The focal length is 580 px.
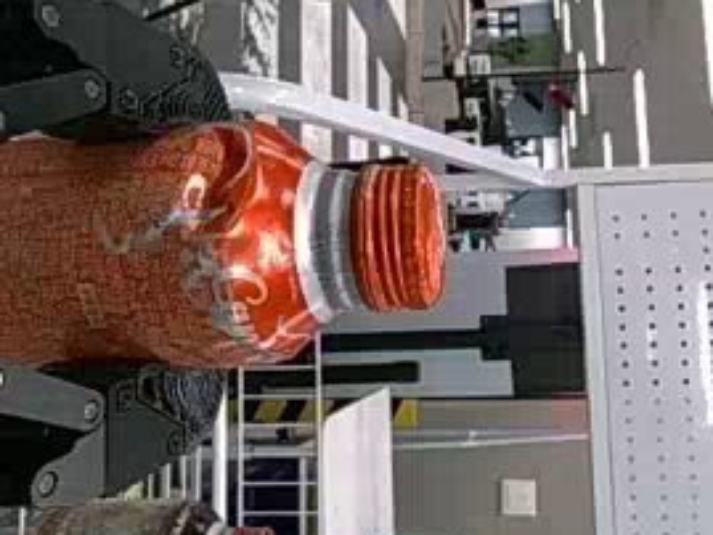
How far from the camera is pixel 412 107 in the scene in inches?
239.51

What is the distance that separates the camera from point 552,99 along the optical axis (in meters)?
6.166

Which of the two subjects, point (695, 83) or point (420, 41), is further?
point (420, 41)

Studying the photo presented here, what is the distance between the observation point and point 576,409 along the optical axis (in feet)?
6.517

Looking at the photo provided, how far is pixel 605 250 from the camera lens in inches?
19.15

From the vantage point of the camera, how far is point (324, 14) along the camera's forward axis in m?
3.608

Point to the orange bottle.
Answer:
[139,244]

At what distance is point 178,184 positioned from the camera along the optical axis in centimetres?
12.6

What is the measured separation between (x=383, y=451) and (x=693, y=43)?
4.051m

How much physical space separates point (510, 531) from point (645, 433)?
176.7 centimetres

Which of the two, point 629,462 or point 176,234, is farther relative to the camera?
point 629,462

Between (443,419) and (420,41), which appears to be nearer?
(443,419)

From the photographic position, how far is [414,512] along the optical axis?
2.133 m

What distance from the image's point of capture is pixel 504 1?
26.112 feet

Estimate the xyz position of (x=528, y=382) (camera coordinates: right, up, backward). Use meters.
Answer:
(0.438, -0.293, -1.420)

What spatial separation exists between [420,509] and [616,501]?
5.899ft

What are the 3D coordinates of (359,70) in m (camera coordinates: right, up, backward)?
(0.029, 1.480, -4.283)

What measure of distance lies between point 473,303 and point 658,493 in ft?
5.399
